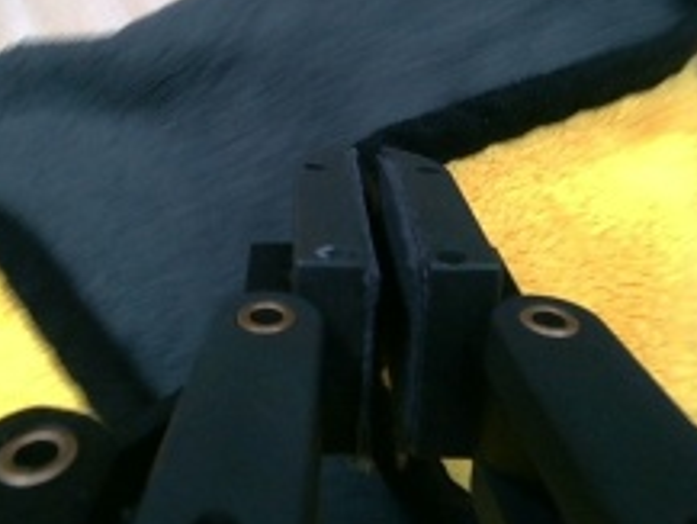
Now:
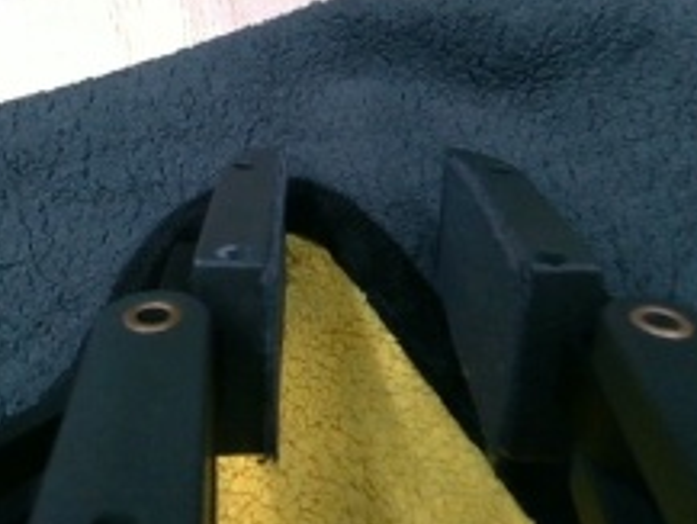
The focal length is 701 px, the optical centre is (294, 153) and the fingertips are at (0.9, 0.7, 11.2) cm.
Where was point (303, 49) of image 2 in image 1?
out of view
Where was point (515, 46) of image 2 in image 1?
[133, 76]
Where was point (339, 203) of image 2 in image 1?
out of view
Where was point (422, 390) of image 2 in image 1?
[39, 349]
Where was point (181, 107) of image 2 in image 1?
out of view
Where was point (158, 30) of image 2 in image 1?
out of view
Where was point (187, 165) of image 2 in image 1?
out of view
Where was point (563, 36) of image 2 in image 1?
[169, 65]
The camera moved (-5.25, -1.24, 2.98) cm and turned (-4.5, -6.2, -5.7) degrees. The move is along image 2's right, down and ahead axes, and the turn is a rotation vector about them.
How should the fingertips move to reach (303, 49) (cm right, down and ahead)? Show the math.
Same point in image 1: out of view, so can't triangulate
Depth by eye ≈ 13.2 cm
Right of the camera = (x - centre x) × depth / focal length = (303 - 294) × 13.2 / 701 = 0.2 cm
Down from the camera = (y - centre y) × depth / focal length = (49 - 153) × 13.2 / 701 = -2.0 cm
Offset = (right, down, depth) - fingertips = (0.2, -2.0, 13.2) - (0.9, 0.7, 11.2) = (-0.7, -2.7, 2.0) cm
Would closing now pinch that exact spot? no
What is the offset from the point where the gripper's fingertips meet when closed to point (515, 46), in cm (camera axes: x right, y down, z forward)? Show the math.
Same point in image 1: (133, 76)
Lens distortion: small
Without the rotation = (133, 76) rotated by (4.5, 6.2, 5.7) degrees = (221, 10)
Shift in x = 221 - 515 = -294 px
Pixels from centre = 221 - 294 = -73 px
Depth = (focal length × move right - pixels from centre × move ahead) / shift = (701 × (-5.25) - (-73) × 2.98) / (-294) = (-3680.25 - (-217.54)) / (-294) = -3462.71 / (-294) = 11.8 cm
Right of the camera = (x - centre x) × depth / focal length = (515 - 294) × 11.8 / 701 = 3.7 cm
Down from the camera = (y - centre y) × depth / focal length = (46 - 153) × 11.8 / 701 = -1.8 cm
Offset = (right, down, depth) - fingertips = (3.7, -1.8, 11.8) - (0.9, 0.7, 11.2) = (2.8, -2.5, 0.6) cm
Would closing now pinch that exact spot? no
